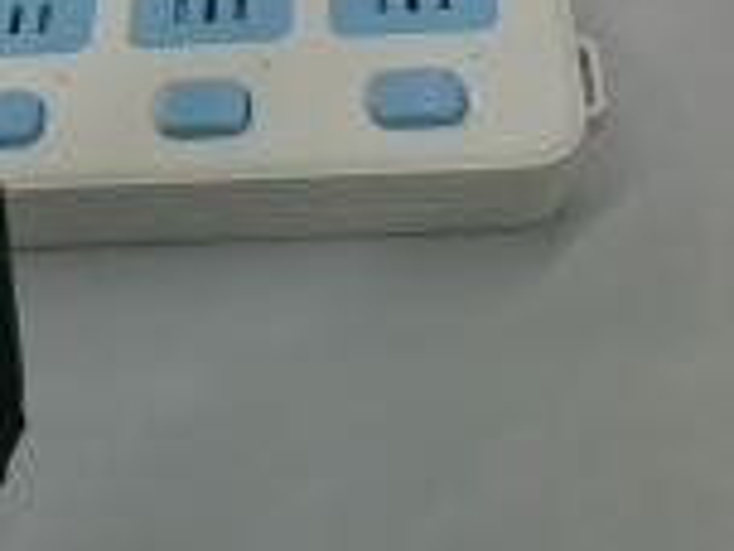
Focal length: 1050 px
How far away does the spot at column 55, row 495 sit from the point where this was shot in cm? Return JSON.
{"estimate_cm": 20.7}

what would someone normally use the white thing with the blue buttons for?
it's used to plug in several electrical devices at once.

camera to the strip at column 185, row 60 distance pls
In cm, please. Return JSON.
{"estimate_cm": 21.0}

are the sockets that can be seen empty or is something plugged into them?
they look empty

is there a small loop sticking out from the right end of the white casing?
yes, there's a small white loop on its right end.

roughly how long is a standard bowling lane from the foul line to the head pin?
about 18 metres (60 feet)

